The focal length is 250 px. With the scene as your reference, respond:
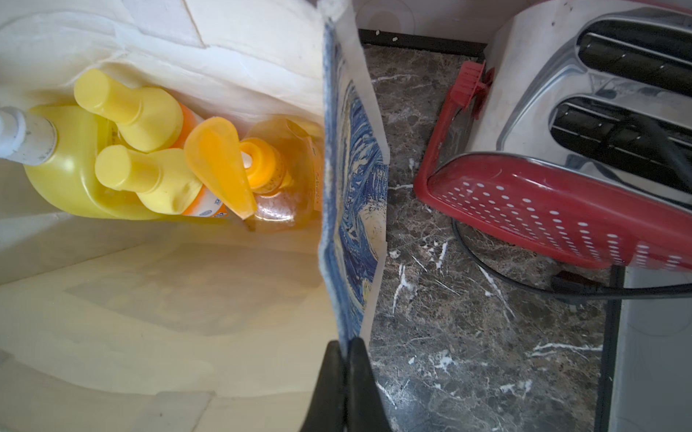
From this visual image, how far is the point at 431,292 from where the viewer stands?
0.37m

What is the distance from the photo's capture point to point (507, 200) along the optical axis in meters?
0.23

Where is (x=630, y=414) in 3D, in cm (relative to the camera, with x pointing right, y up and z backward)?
(41.7, -27.2, -36.3)

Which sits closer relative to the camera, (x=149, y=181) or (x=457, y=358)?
(x=149, y=181)

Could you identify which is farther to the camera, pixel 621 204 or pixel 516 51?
pixel 516 51

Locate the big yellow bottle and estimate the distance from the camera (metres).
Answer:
(67, 178), 0.190 metres

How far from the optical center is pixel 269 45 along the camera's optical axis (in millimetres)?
113

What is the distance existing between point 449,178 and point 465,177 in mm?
28

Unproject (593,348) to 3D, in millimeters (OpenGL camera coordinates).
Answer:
(349, -174, -348)

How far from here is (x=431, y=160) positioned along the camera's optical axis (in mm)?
340

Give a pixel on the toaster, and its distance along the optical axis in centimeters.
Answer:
(546, 216), 22.1 centimeters

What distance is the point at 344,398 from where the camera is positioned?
0.230 ft

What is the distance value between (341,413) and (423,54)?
1.519 ft

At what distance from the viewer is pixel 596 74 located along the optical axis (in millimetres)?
184

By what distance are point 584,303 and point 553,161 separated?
0.963 feet

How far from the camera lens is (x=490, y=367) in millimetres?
357

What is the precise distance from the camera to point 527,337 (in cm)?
35.6

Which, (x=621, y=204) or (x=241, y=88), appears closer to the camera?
(x=241, y=88)

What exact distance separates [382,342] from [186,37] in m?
0.39

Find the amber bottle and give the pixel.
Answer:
[276,174]
